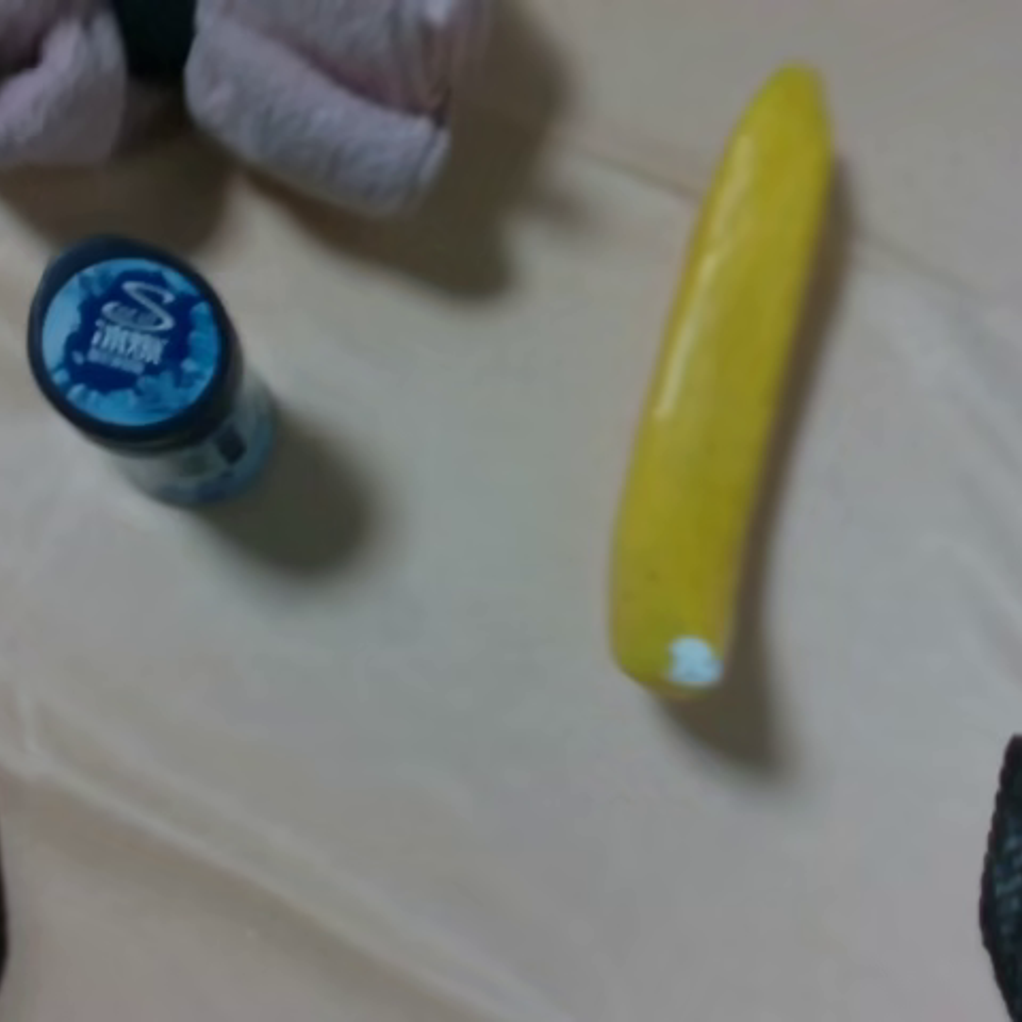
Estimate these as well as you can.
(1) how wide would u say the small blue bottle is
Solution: Roughly 4.5 cm
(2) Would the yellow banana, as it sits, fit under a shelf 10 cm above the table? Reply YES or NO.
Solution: YES
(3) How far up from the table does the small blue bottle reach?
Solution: Roughly 8.8 cm
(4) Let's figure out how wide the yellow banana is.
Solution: Roughly 3.5 cm
